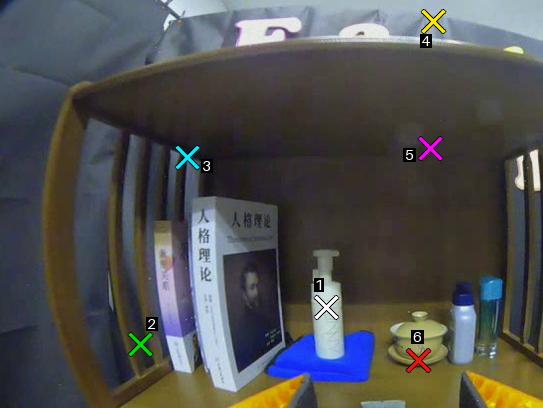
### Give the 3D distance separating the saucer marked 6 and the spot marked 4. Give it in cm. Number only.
153.7

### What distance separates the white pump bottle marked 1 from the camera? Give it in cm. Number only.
41.9

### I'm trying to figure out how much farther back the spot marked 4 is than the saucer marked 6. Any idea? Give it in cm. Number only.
78.7

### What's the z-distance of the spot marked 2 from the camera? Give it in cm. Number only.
36.7

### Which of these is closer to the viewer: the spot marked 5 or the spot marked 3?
spot marked 5

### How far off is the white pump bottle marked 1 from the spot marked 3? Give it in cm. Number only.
35.4

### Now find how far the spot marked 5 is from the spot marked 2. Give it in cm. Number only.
52.7

